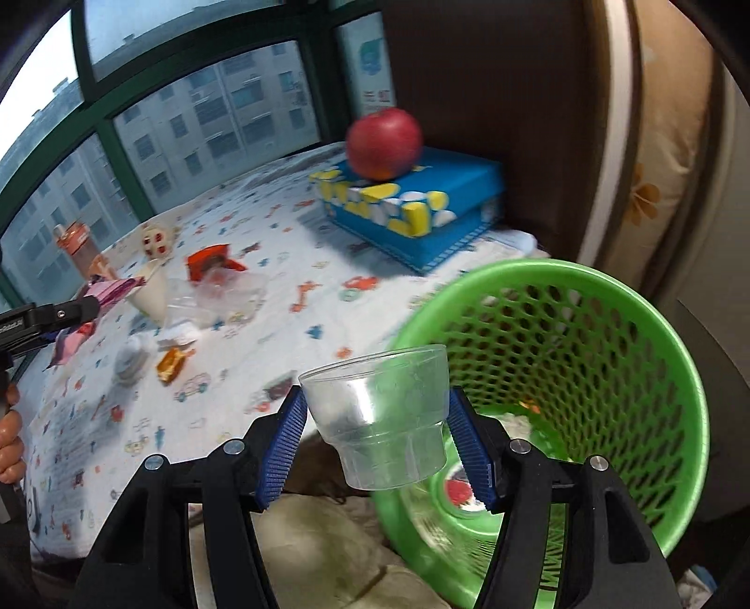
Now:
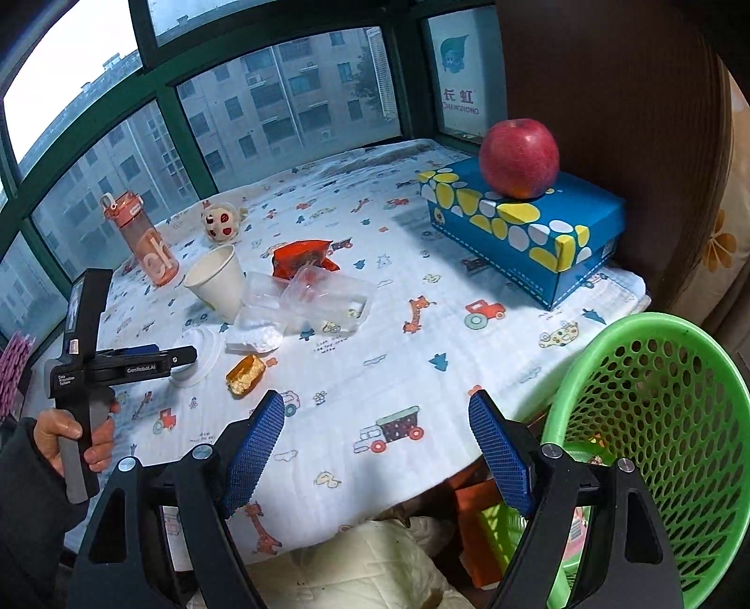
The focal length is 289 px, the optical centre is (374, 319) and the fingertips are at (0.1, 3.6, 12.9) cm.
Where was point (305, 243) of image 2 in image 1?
[210, 249]
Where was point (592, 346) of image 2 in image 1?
[440, 296]
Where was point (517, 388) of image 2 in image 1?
[379, 345]
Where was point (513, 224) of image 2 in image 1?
[372, 203]
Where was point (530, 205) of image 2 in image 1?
[392, 184]
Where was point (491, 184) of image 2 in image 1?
[357, 173]
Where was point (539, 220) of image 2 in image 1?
[395, 195]
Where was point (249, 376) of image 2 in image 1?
[173, 365]
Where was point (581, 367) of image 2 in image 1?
[424, 316]
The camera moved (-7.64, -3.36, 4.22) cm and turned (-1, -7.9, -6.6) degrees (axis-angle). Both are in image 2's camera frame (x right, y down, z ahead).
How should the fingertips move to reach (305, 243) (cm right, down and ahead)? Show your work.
In image 1: (210, 249)
Lens distortion: too large to triangulate
Depth by eye: about 29.1 cm
Right of the camera: about -7.2 cm
Down from the camera: about -7.9 cm
Offset = (right, down, depth) - fingertips = (-7.2, -7.9, 29.1) - (0.1, 3.6, 12.9) = (-7.3, -11.5, 16.2) cm
Would closing now pinch that exact spot? no
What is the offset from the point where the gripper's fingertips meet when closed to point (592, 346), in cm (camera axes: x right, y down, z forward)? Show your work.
In image 1: (440, 296)
Lens distortion: too large to triangulate
Depth by eye: about 16.2 cm
Right of the camera: about 15.6 cm
Down from the camera: about 1.9 cm
Offset = (right, down, depth) - fingertips = (15.6, 1.9, 16.2) - (0.1, 3.6, 12.9) = (15.5, -1.7, 3.3) cm
Would closing now pinch that exact spot? no
